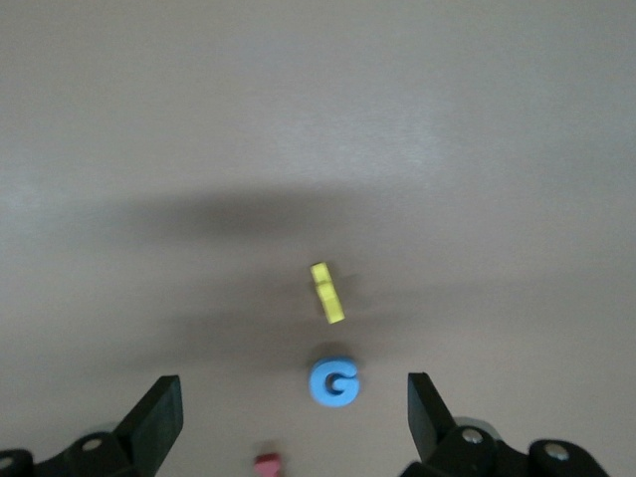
Which is nearer to the camera, would you say: the surface at (153, 44) or the surface at (533, 446)?
The surface at (533, 446)
Length of the straight line joining the surface at (340, 407) and the surface at (175, 370)? Roughly is fine.
113mm
How far is the surface at (153, 44) to the surface at (31, 177)? Roughly is fine.
109mm
Could you estimate how far the surface at (148, 178) is from the camera? Roughly is fine.
232mm
What's the depth of the surface at (31, 177) in this frame? Roughly is fine.
230mm
i need the depth for the surface at (340, 407)
Roughly is fine.
259mm
Looking at this photo, what's the depth of the surface at (175, 370)? Roughly is fine.
252mm
